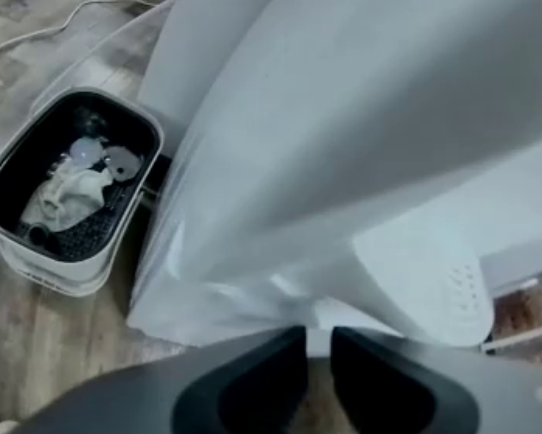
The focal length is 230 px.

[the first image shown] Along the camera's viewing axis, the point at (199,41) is 24 cm out.
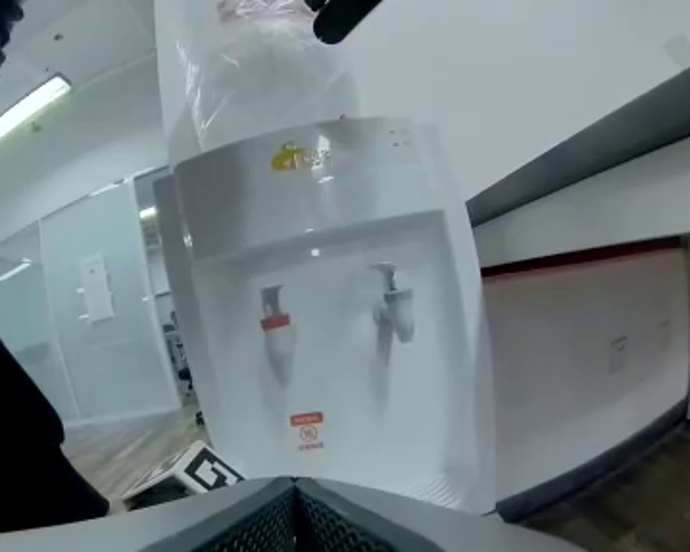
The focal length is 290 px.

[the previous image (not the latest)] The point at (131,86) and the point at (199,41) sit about 46 cm from each other.
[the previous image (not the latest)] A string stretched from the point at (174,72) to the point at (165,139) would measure 12 cm.
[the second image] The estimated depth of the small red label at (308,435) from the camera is 27 cm.
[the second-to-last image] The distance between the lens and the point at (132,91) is 56 cm.
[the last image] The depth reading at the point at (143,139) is 231 cm.
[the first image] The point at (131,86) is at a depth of 57 cm.
